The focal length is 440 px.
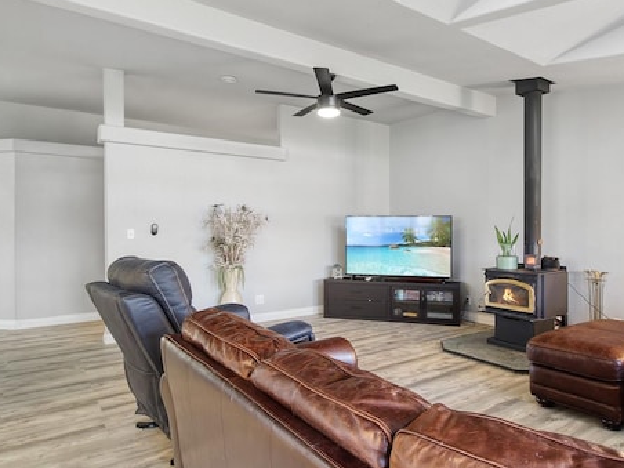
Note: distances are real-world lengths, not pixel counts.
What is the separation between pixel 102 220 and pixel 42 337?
171 cm

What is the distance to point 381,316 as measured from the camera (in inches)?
219

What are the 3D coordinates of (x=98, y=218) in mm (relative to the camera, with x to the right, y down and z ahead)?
(-2829, -203, 6210)

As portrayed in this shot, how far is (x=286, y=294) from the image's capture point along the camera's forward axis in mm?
5981

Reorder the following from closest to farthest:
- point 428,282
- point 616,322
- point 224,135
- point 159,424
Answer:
point 159,424 < point 616,322 < point 428,282 < point 224,135

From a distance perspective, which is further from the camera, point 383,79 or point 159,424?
point 383,79

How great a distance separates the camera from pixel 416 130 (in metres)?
6.30

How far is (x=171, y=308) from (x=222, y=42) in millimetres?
2122

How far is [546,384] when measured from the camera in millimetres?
2736

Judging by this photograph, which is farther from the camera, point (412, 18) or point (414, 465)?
point (412, 18)

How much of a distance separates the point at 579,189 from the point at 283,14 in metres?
3.49

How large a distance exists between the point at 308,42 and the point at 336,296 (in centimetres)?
325

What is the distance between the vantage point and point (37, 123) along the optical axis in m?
6.22

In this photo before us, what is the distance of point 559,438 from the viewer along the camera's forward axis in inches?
26.0

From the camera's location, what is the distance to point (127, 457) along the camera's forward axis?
2442 millimetres

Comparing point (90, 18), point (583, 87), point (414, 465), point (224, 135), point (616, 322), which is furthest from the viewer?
point (224, 135)

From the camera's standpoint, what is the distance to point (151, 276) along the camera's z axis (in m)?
2.07

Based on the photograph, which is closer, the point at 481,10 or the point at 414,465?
the point at 414,465

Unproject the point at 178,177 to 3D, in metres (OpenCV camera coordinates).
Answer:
(-1.50, -0.65, 5.20)

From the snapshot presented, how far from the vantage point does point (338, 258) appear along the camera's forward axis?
6.46 m

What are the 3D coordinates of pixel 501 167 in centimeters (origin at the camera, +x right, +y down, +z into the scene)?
(234, -81, 517)

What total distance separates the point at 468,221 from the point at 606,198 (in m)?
1.67

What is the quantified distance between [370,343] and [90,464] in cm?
274
